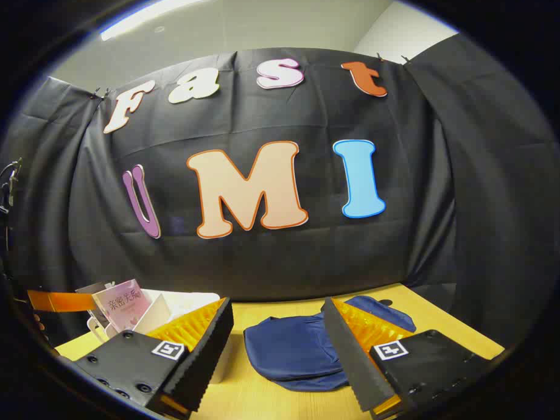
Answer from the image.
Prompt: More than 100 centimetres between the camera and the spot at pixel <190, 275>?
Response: No.

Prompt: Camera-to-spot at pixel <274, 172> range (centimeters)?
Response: 59.6 centimetres.

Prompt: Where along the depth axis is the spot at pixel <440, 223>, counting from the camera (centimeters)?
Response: 60.8 centimetres.

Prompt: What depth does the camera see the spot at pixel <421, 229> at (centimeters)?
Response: 61.0 centimetres.

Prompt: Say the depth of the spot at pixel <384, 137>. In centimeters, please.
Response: 60.5 centimetres.

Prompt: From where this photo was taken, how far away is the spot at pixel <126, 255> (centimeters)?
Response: 62.1 centimetres.

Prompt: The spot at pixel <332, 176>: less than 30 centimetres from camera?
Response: No.

